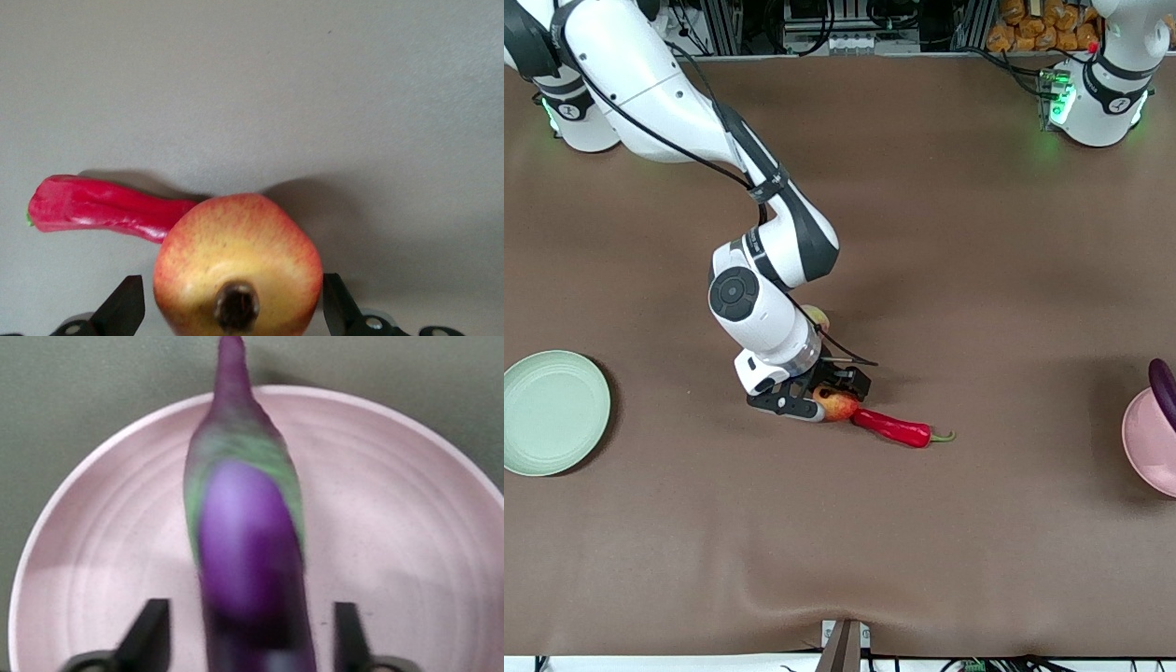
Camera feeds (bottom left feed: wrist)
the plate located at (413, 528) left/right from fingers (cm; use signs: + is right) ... +6
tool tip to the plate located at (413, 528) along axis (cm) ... 4
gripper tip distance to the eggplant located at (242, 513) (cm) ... 5
